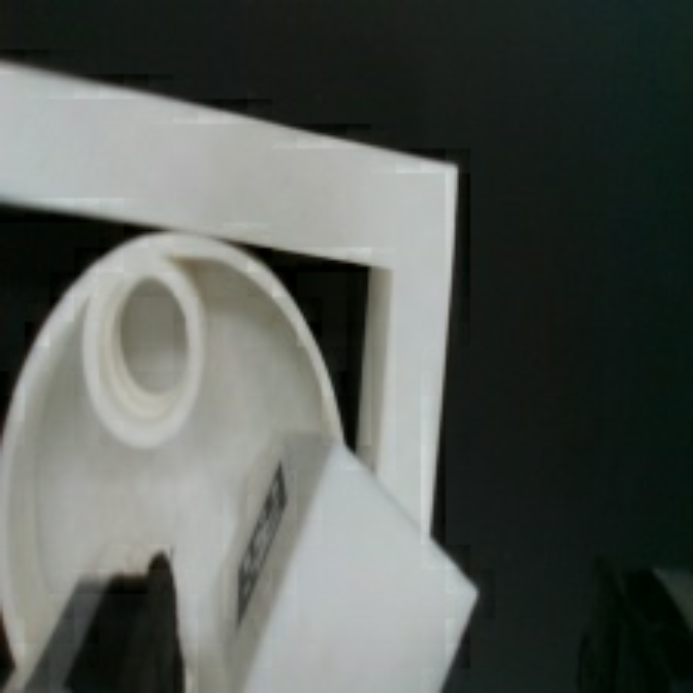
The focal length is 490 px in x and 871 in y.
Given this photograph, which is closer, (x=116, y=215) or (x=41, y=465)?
(x=116, y=215)

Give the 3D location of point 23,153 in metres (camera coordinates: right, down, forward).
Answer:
(-0.083, -0.027, 0.123)

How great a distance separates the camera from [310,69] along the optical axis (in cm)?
16.5

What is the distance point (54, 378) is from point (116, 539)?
0.036m

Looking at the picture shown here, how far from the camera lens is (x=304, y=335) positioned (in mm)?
143

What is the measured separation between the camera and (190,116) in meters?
0.130

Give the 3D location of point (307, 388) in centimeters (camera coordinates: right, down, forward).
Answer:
(-1.5, 0.9, 16.4)

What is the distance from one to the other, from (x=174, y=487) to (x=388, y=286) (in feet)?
0.263

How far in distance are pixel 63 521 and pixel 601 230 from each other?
20.2 cm

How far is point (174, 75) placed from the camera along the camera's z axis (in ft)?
0.513

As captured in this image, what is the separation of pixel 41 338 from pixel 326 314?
0.085 m

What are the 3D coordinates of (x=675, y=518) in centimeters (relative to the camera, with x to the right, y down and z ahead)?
(14.1, 4.3, 21.3)

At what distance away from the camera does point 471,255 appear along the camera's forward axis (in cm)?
18.2

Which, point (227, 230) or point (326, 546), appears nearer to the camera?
point (326, 546)

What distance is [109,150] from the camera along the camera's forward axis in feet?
0.417

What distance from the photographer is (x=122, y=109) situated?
4.98 inches

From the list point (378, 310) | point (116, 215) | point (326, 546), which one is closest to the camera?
point (326, 546)

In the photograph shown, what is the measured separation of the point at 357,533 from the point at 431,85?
114 millimetres

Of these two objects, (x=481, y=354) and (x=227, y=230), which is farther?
(x=481, y=354)

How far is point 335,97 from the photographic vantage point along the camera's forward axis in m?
0.167

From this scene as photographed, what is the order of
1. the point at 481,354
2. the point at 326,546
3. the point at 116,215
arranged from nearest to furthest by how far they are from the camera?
the point at 326,546
the point at 116,215
the point at 481,354

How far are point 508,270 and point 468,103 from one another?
0.127ft

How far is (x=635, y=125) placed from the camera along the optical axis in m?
0.191
